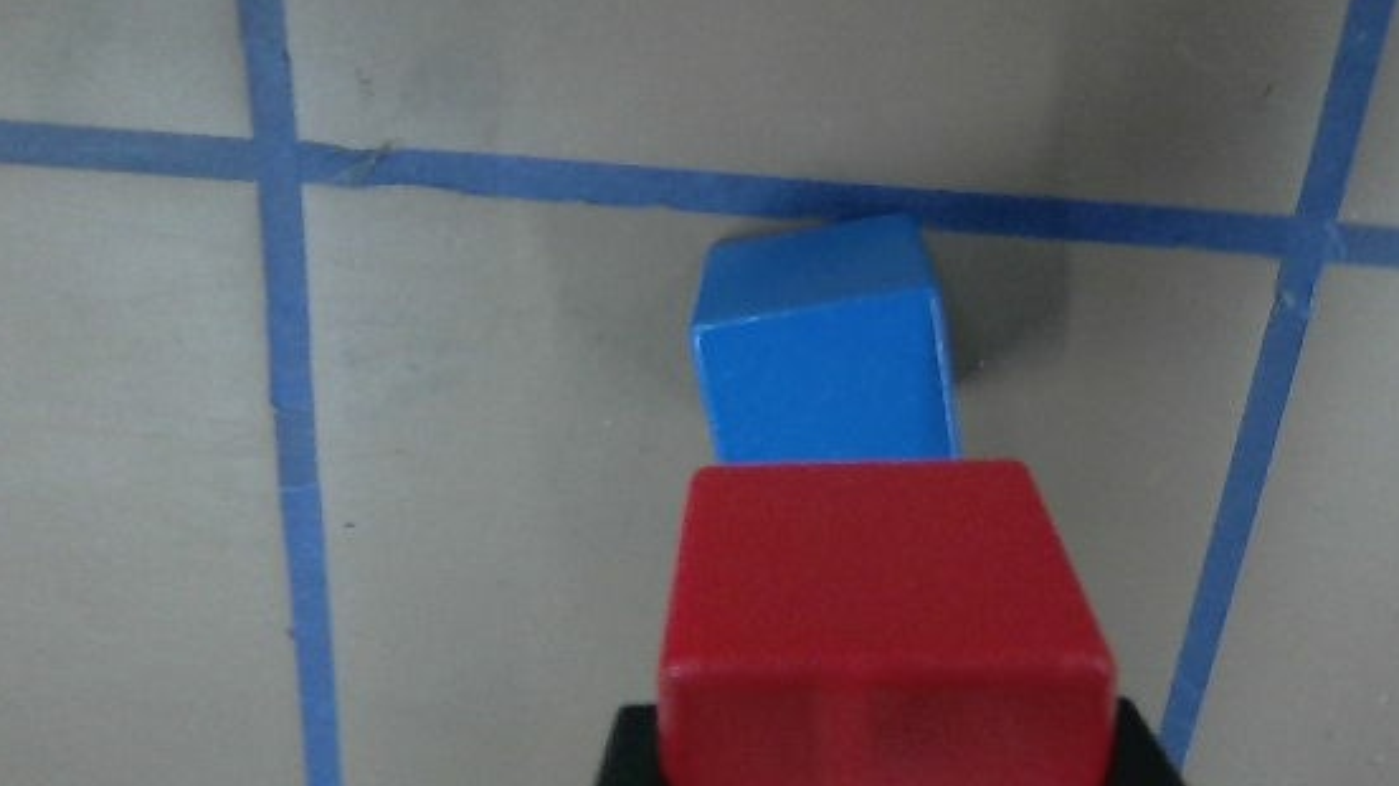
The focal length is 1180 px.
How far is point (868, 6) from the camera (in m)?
0.256
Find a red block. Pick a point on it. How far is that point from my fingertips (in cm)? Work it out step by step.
Where the fingertips would meet: pixel (872, 764), depth: about 16.0 cm
Red block: pixel (885, 731), depth: about 12.8 cm
Ahead = object depth - fingertip depth = 12.8 - 16.0 = -3.2 cm
Right of the fingertips: about -0.1 cm
Down from the fingertips: about -1.5 cm
Total distance = sqrt(ahead^2 + right^2 + down^2) = sqrt((-3.2)^2 + (-0.1)^2 + (-1.5)^2) = 3.5 cm
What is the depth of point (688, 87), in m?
0.262
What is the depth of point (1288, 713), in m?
0.321
